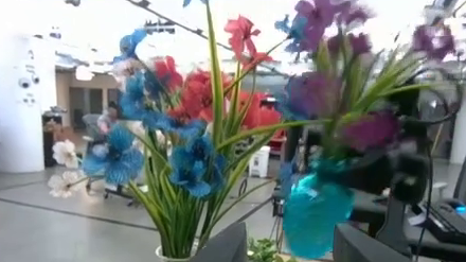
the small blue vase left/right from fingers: Right 61mm
